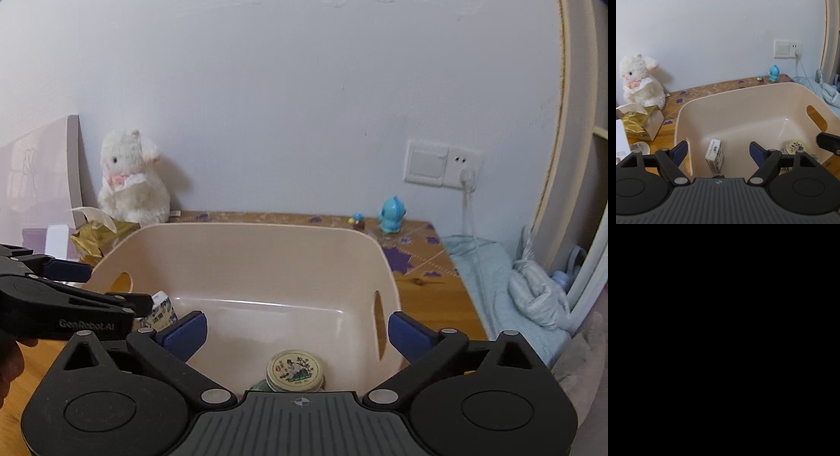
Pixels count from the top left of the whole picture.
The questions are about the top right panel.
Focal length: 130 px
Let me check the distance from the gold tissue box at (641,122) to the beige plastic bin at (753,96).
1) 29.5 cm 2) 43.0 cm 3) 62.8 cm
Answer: 1
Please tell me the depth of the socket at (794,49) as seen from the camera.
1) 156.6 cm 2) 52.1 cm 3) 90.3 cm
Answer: 2
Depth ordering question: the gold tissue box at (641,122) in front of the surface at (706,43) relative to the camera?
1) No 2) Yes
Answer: 2
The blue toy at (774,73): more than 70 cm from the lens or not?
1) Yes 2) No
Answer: 2
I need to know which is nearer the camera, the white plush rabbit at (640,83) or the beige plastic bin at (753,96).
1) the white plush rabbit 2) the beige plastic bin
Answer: 2
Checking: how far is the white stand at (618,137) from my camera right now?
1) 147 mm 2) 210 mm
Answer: 2
